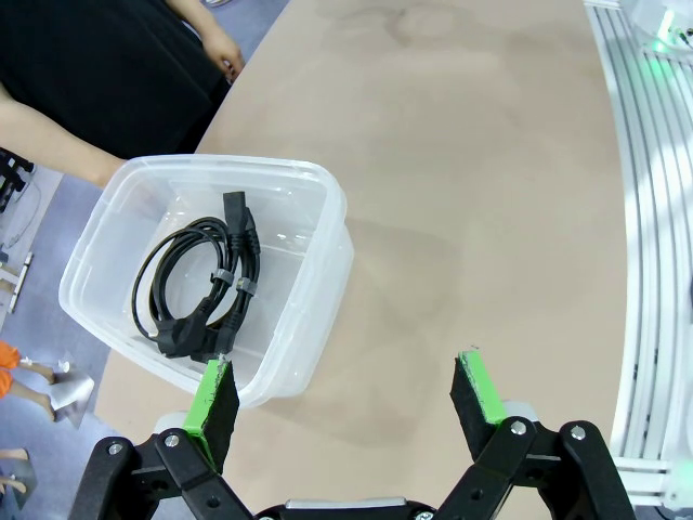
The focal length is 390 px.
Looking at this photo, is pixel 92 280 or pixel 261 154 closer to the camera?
pixel 92 280

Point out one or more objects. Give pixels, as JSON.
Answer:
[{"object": "bin", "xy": [315, 314]}]

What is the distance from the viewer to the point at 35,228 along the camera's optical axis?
97.93 inches

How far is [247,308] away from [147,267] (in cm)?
19.2

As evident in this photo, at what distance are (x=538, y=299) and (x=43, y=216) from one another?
3.427 m

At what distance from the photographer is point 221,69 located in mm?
791

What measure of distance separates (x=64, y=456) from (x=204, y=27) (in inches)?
82.84

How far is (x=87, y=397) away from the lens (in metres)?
1.627

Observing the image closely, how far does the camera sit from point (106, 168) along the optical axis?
59.1cm

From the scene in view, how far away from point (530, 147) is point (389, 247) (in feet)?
0.657

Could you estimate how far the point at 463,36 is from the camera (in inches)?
19.91

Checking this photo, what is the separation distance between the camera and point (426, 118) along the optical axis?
1.508 ft

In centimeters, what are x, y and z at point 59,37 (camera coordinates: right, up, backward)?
(-47.1, 37.6, -43.8)

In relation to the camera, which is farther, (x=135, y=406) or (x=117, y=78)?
(x=117, y=78)

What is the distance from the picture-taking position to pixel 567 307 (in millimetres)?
322

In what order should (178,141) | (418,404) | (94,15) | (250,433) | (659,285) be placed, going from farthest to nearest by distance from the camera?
(178,141) → (94,15) → (659,285) → (250,433) → (418,404)

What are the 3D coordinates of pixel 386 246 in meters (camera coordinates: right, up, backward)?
(0.042, 0.021, -0.406)

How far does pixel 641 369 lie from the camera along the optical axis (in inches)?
15.36
